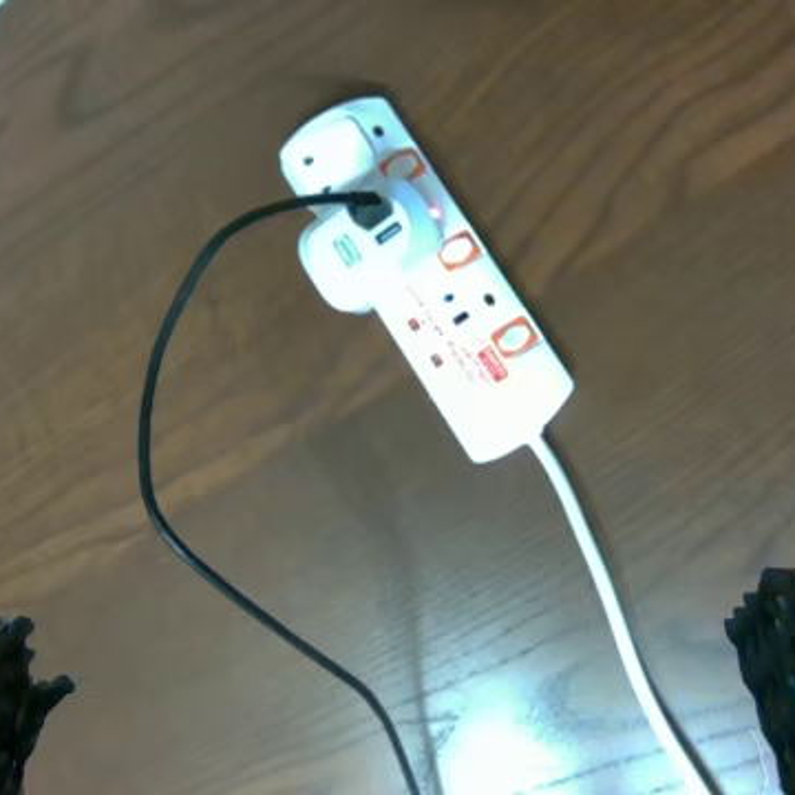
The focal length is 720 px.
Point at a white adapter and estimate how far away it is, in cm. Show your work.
Pixel: (398, 261)
Opposite edges: (306, 123), (520, 445)
Size in the image = √((520 - 306)² + (445 - 123)²) = 387 px
True size ≈ 20.8 cm
Depth = focal length · true size / size in the image = 720 · 20.8 / 387 = 38.7 cm
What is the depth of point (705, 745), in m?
0.369
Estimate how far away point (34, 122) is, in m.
0.464
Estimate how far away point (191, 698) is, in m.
0.441
